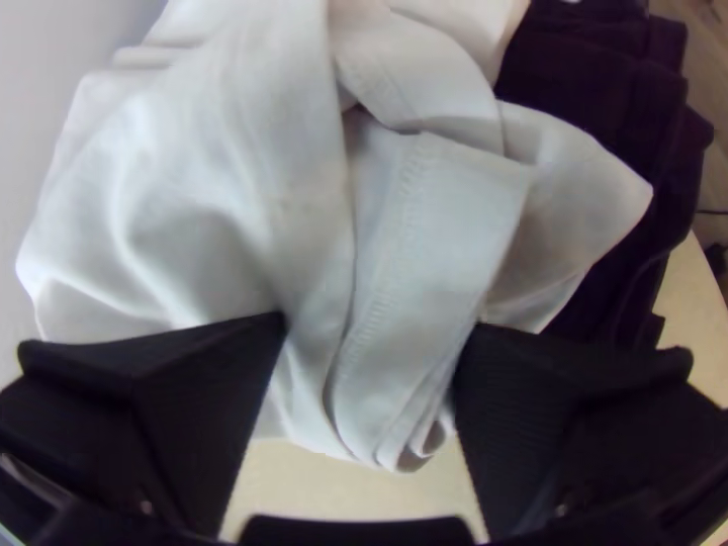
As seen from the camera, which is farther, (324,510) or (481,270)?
(324,510)

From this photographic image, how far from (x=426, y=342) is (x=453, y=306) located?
1.1 cm

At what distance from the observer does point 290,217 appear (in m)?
0.09

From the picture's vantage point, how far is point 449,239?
0.260ft

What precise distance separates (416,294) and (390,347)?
0.01 meters

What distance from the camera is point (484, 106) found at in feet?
0.26

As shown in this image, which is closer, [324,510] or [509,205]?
[509,205]

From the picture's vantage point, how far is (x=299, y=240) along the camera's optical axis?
9.1 cm

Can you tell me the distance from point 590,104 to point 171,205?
16.9 centimetres

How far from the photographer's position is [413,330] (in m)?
0.09

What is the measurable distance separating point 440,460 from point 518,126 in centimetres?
20.3

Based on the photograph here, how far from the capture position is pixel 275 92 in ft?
0.27

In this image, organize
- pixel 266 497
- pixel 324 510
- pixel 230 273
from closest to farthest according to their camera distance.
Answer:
pixel 230 273
pixel 324 510
pixel 266 497

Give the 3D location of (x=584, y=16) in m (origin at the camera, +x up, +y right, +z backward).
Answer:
(0.108, 0.099, -0.097)

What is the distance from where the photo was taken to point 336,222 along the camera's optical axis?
0.290ft

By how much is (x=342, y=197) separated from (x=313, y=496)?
0.969 feet

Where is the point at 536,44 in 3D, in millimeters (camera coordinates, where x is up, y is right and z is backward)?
(95, 76, -112)

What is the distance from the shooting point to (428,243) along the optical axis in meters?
0.08

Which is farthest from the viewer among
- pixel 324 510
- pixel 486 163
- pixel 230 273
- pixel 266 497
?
pixel 266 497

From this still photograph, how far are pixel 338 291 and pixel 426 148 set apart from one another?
42 mm

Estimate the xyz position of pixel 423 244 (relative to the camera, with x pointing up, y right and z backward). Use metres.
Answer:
(0.007, 0.014, -0.080)

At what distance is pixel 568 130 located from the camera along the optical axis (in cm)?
8.1

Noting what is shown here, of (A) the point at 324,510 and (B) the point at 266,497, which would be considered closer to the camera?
(A) the point at 324,510
